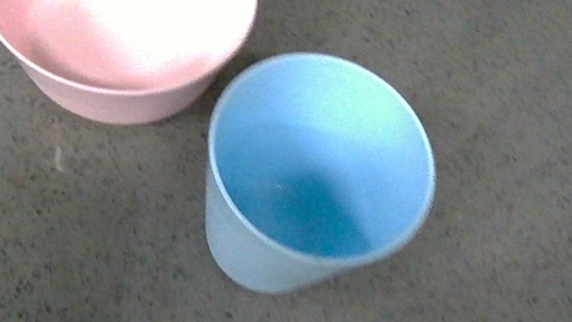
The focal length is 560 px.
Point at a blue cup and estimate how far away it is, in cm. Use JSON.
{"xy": [322, 170], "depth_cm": 23.9}
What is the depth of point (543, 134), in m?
0.31
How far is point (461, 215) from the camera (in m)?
0.28
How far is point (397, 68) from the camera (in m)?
0.31
